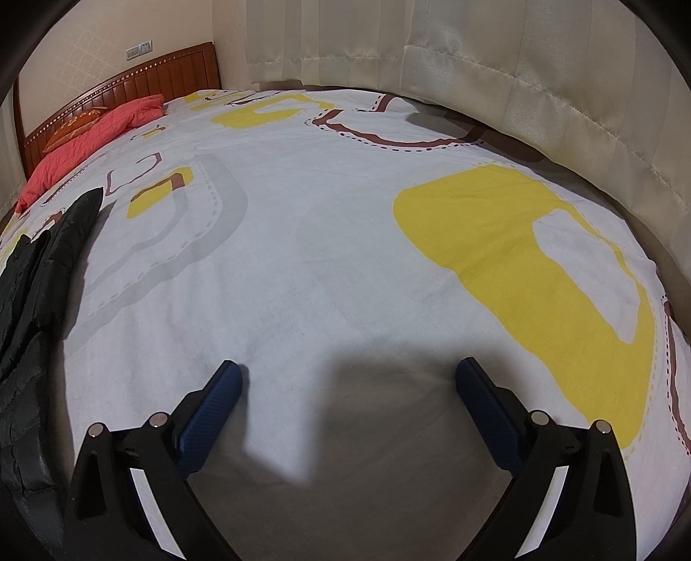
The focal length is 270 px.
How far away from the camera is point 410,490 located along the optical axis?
7.1 cm

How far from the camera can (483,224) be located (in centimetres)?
16.5

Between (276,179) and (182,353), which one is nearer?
(182,353)

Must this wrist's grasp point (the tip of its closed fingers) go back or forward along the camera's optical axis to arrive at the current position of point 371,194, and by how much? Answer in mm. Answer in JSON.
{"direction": "forward", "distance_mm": 57}

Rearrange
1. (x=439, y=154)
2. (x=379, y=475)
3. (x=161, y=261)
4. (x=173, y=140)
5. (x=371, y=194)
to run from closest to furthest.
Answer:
(x=379, y=475) < (x=161, y=261) < (x=371, y=194) < (x=439, y=154) < (x=173, y=140)

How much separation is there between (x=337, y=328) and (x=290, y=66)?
76.5 cm

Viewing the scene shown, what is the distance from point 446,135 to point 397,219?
0.741 ft

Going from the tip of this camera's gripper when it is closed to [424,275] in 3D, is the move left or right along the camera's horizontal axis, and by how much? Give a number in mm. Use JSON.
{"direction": "right", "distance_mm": 39}

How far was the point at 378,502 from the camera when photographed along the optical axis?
0.069 meters

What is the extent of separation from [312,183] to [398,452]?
19.3 centimetres

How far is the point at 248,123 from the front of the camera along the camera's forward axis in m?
0.357

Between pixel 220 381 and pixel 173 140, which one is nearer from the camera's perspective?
pixel 220 381

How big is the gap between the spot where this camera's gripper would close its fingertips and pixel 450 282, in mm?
67

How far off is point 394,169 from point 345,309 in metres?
0.156

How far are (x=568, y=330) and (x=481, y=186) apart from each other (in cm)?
14.7

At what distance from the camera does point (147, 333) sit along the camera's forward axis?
0.109m

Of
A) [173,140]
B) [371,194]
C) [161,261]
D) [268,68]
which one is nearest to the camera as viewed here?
[161,261]

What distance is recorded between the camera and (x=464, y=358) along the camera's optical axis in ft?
0.342

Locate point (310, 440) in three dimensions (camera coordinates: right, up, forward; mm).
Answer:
(-13, -53, 83)

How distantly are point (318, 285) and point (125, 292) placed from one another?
0.127 metres

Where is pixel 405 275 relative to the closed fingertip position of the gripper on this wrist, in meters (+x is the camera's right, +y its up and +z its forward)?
(0.029, 0.044, 0.005)

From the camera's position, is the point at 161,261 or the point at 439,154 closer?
the point at 161,261

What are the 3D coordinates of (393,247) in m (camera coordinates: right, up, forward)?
(0.027, 0.025, 0.149)

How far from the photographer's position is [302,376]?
99 mm

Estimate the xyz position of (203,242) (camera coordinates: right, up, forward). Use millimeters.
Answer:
(-94, 32, 155)

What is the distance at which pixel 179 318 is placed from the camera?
0.116 metres

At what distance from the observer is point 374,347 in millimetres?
108
